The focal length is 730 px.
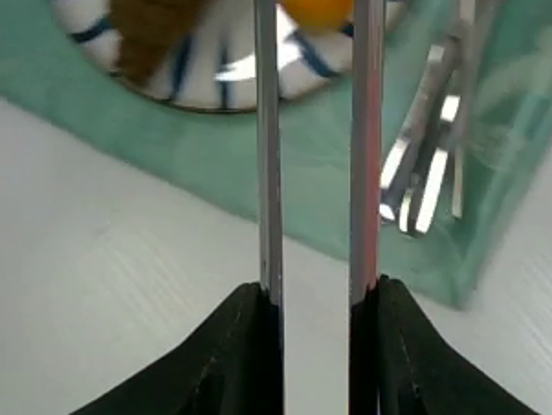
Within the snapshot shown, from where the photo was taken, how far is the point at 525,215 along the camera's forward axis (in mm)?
337

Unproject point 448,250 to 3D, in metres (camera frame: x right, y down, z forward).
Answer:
(0.082, 0.020, 0.337)

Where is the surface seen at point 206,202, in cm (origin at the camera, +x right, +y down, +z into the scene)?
(-3.4, -0.2, 36.9)

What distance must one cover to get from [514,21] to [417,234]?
0.111 metres

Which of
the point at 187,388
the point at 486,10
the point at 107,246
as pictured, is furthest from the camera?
the point at 107,246

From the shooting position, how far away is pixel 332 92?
13.89 inches

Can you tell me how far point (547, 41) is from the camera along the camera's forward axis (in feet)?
1.063

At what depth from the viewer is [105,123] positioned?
0.376 m

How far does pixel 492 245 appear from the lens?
1.100 feet

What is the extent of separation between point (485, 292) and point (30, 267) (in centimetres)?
23.1

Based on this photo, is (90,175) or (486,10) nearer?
(486,10)

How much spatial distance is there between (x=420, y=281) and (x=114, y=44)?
192 millimetres

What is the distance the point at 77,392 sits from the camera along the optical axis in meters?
0.378

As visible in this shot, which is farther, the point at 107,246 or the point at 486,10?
the point at 107,246

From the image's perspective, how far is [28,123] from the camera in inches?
15.35

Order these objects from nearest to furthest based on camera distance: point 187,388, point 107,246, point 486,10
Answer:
1. point 187,388
2. point 486,10
3. point 107,246

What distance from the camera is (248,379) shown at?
114 millimetres

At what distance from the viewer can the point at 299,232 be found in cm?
35.6

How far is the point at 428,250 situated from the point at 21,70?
0.227 m

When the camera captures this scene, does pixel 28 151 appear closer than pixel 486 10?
No

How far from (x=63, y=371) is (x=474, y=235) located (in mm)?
217

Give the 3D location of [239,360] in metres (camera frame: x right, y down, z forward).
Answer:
(-0.005, 0.022, 0.105)

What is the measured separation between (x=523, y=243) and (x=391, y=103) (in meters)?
0.093
